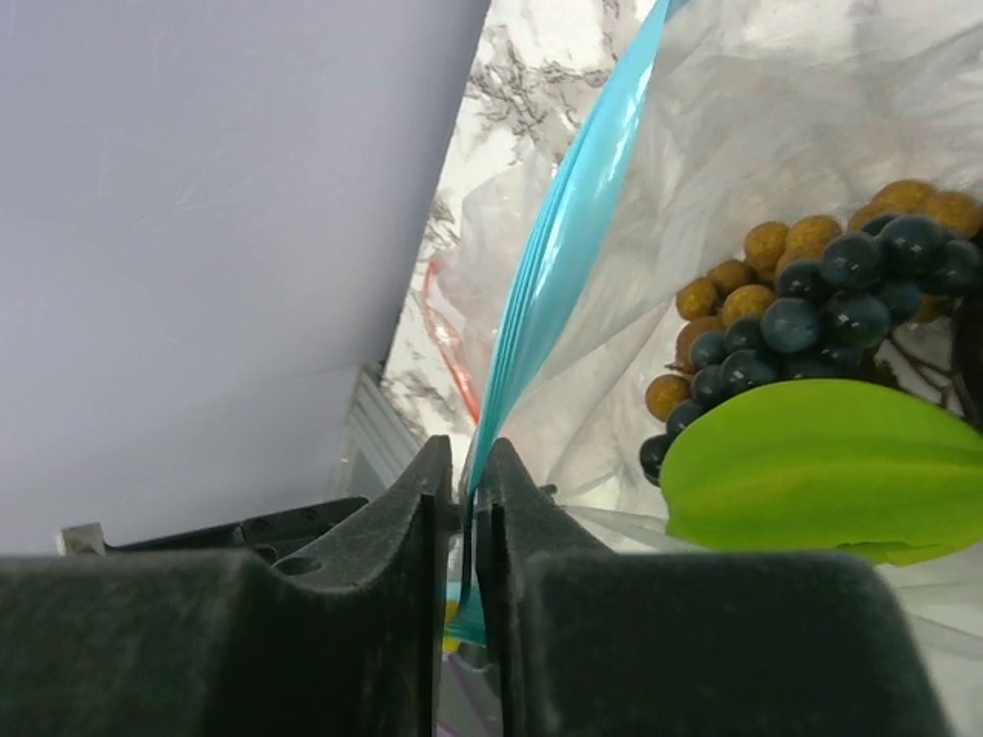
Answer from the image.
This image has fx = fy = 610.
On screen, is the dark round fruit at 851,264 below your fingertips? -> No.
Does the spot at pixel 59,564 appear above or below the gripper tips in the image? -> Below.
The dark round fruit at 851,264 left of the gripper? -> No.
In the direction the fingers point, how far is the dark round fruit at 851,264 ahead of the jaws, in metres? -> Roughly 0.087 m.
